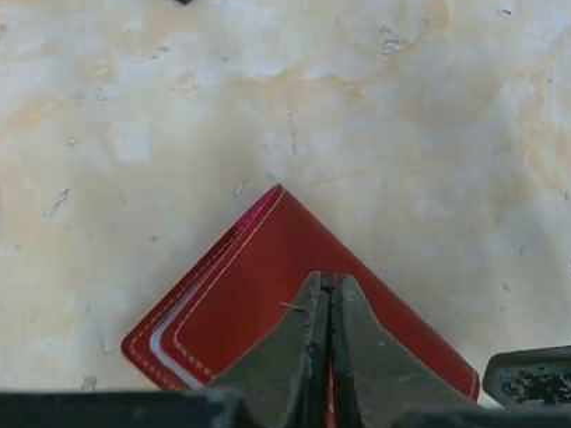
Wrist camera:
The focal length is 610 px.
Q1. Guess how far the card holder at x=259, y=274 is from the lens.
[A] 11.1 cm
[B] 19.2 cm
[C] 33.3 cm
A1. [B]

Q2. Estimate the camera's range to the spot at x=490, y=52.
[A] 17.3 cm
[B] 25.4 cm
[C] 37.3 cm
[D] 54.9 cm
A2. [B]

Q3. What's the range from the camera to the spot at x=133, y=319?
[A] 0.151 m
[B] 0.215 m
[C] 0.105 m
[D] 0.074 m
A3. [B]

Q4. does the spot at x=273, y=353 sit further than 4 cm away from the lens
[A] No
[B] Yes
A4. [B]

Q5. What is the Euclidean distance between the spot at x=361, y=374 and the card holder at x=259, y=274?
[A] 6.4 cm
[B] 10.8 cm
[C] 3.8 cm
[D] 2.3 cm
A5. [B]

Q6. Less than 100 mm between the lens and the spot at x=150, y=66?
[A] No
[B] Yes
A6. [A]

